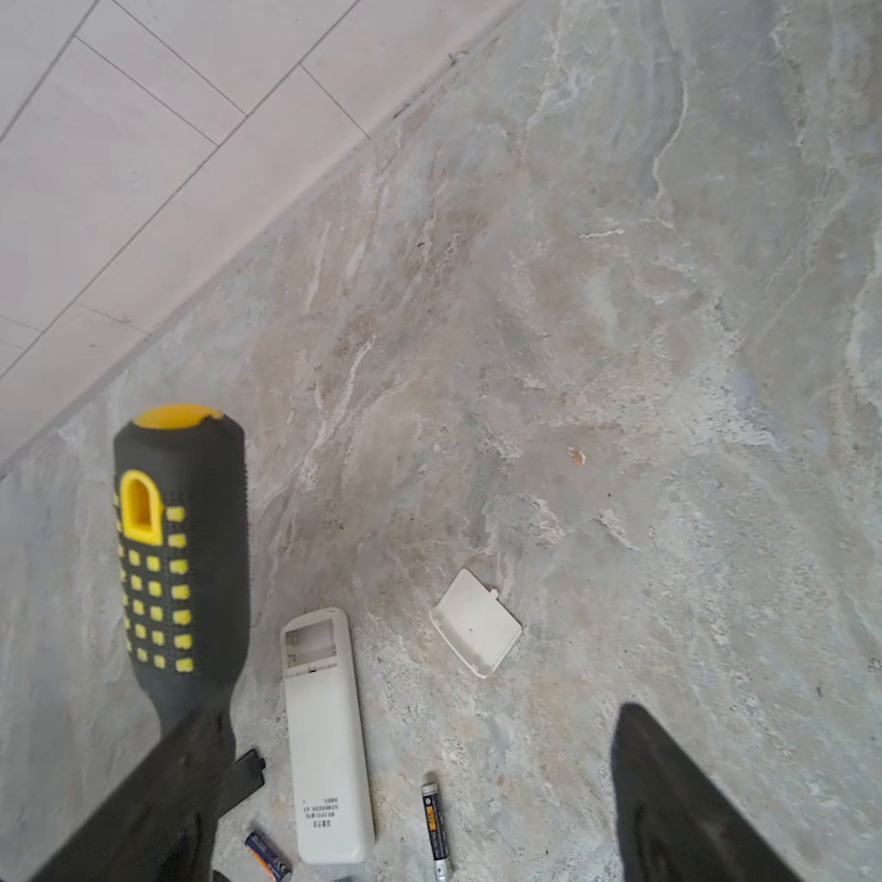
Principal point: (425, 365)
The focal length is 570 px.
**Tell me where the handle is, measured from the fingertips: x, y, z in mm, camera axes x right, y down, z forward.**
[-45, -20, 27]

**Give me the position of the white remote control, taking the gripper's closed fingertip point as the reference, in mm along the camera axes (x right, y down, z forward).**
[-47, 136, 259]

